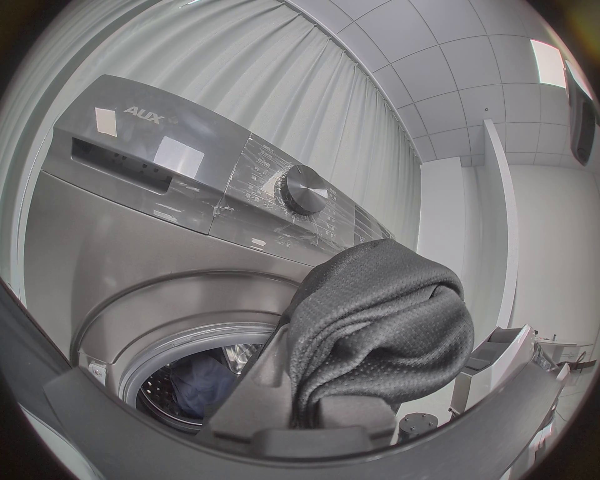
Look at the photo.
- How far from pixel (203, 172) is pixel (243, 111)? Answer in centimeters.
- ~80.6 centimeters
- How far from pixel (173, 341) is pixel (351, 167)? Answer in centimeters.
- ~131.2 centimeters
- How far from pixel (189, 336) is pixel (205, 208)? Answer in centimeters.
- ~13.1 centimeters
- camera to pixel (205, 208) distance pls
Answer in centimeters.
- 13.1 centimeters or so.
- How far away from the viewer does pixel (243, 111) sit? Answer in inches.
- About 25.7 inches from the camera.
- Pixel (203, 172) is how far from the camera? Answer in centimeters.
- Roughly 12.3 centimeters.
